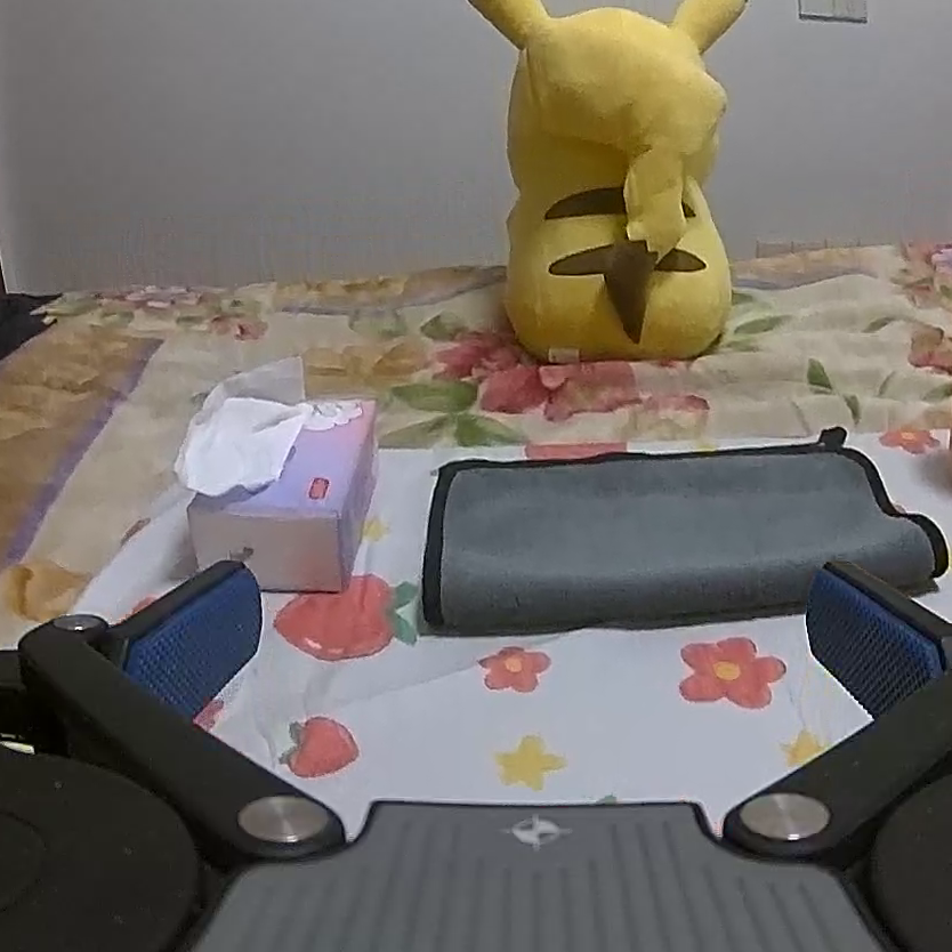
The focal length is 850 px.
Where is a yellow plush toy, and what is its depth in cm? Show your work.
Pixel: (619, 177)
Opposite edges: (592, 360), (601, 7)
Size in pixels = sqrt((601 - 592)**2 + (360 - 7)**2) = 353 px
Real size ~ 35.0 cm
Depth = focal length * real size / size in pixels = 850 * 35.0 / 353 = 84.3 cm
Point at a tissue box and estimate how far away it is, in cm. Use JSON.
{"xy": [288, 497], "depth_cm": 45.0}
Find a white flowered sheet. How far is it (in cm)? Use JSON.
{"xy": [716, 725], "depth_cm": 36.0}
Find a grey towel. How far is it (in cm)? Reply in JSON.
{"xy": [670, 537], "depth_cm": 49.5}
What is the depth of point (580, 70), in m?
0.744
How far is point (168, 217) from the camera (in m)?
1.736
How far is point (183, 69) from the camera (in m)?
1.622
